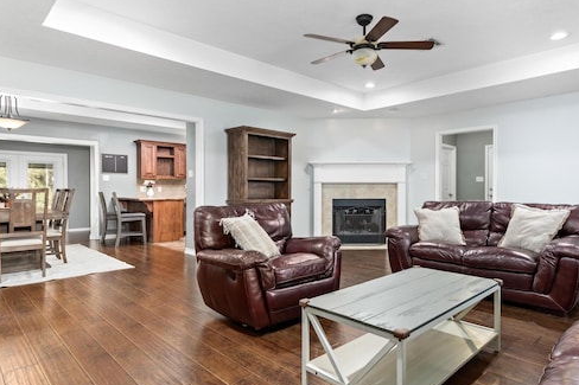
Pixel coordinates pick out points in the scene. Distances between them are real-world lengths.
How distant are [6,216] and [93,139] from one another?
386cm

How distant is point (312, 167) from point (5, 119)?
4.78 metres

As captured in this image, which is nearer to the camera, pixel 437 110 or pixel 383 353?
pixel 383 353

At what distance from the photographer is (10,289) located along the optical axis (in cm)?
401

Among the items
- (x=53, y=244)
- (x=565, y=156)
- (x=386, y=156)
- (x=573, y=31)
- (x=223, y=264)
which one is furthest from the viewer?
(x=386, y=156)

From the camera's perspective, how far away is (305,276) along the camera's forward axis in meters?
2.84

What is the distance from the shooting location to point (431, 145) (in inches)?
254

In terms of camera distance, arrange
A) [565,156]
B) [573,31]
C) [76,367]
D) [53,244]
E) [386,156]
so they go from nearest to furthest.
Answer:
[76,367]
[573,31]
[565,156]
[53,244]
[386,156]

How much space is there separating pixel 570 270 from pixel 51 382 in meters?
3.59

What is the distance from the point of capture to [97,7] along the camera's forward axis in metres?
3.47

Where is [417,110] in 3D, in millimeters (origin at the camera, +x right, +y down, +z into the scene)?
(2141, -1363, 6068)

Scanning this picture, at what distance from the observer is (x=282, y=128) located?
6512 millimetres

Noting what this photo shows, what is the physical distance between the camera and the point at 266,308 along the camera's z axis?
8.65ft

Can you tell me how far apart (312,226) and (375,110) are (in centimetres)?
241

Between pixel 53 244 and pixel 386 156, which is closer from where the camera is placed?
pixel 53 244

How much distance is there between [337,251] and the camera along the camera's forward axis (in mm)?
3146

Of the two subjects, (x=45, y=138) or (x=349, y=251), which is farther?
(x=45, y=138)

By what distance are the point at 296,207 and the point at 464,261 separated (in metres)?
3.67

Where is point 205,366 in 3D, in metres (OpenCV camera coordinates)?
(-0.49, 1.04, 2.22)

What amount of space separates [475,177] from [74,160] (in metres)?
9.15

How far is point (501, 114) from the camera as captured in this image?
218 inches

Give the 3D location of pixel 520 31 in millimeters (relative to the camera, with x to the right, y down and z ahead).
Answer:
(2323, -1620, 3593)

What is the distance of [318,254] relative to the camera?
10.2ft
